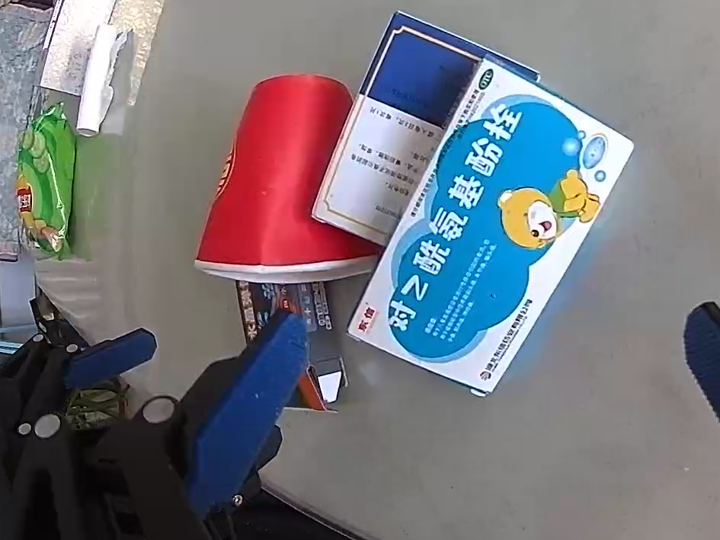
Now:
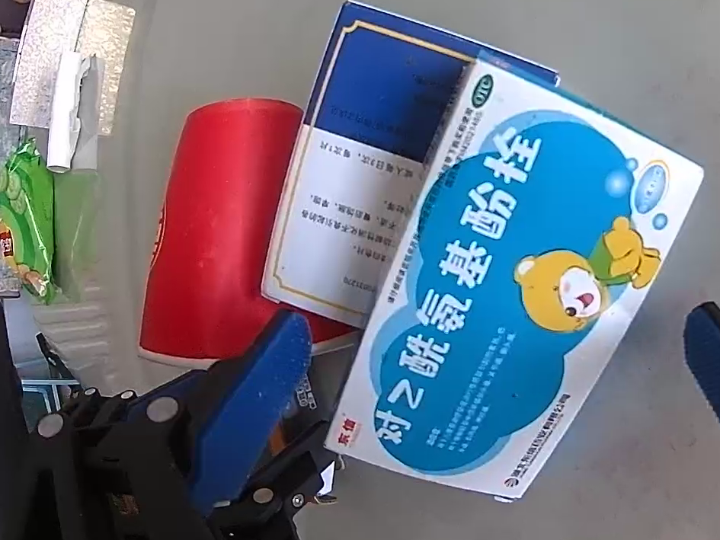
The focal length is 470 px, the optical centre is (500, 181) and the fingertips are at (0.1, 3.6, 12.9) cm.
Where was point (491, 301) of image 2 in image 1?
[481, 219]
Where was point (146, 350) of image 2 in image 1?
[203, 262]
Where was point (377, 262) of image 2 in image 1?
[402, 195]
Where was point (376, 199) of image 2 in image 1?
[405, 150]
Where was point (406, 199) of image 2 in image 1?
[427, 151]
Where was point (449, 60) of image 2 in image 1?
[465, 58]
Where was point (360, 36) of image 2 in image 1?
[405, 37]
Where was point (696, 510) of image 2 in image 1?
[633, 415]
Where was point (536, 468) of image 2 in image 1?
[505, 363]
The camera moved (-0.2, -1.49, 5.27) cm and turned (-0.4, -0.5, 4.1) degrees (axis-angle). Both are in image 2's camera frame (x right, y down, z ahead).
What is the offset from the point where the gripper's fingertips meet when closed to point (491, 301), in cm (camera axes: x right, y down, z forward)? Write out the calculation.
Same point in image 1: (481, 219)
Lens distortion: small
Without the rotation = (481, 219) rotated by (0.4, 0.5, -4.1) degrees = (488, 217)
Shift in y = 217 − 301 = -84 px
Pixels from centre = 217 − 181 = 36 px
Depth = (focal length × move down − pixels from centre × move ahead) ÷ shift = (470 × (-1.49) − 36 × 5.27) ÷ (-84) = (-700.3 − 189.72) ÷ (-84) = -890.02 ÷ (-84) = 10.6 cm
Right of the camera = (x − centre x) × depth ÷ focal length = (491 − 500) × 10.6 ÷ 470 = -0.2 cm
Down from the camera = (y − centre y) × depth ÷ focal length = (301 − 181) × 10.6 ÷ 470 = 2.7 cm
From the fingertips = (right, down, depth) − fingertips = (-0.2, 2.7, 10.6) − (0.1, 3.6, 12.9) = (-0.3, -0.9, -2.3) cm
Is that point where the fingertips would close? maybe
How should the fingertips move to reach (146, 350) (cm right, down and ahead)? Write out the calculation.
Same point in image 1: (203, 262)
Lens distortion: too large to triangulate
Depth ≈ 11.5 cm
Right of the camera ≈ -11.8 cm
Down from the camera ≈ 5.6 cm
From the fingertips = (right, down, depth) − fingertips = (-11.8, 5.6, 11.5) − (0.1, 3.6, 12.9) = (-11.9, 2.0, -1.4) cm
Is that point where the fingertips would close? no
